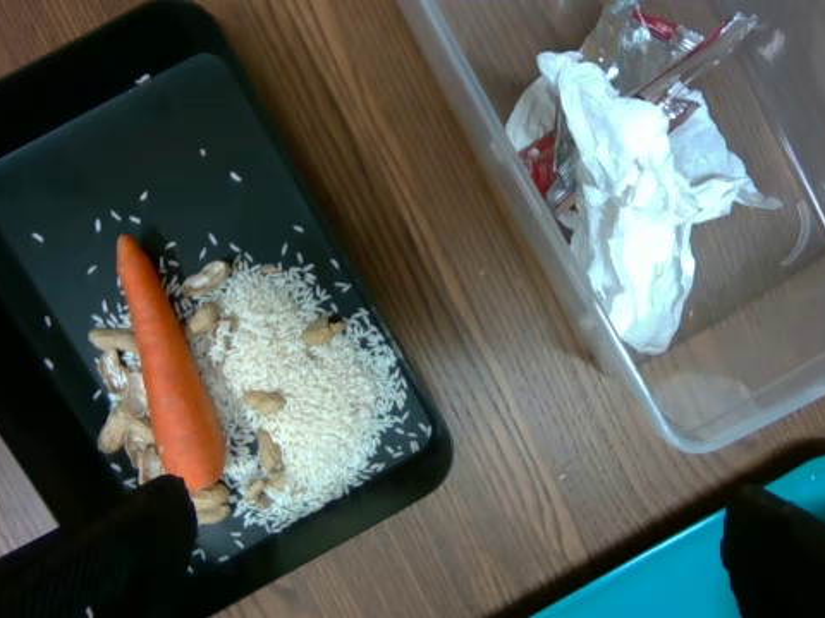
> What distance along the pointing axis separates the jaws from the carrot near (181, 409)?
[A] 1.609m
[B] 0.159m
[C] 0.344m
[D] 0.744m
B
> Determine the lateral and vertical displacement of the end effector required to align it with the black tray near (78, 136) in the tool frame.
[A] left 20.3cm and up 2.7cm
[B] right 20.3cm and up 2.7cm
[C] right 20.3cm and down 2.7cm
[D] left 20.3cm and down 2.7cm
A
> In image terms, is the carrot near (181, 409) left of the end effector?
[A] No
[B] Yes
B
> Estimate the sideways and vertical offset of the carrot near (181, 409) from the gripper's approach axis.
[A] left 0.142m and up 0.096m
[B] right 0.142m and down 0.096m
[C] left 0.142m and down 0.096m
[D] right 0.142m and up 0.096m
C
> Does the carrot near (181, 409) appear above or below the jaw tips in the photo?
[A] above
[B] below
A
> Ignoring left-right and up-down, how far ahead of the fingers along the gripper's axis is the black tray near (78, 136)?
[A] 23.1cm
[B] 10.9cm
A
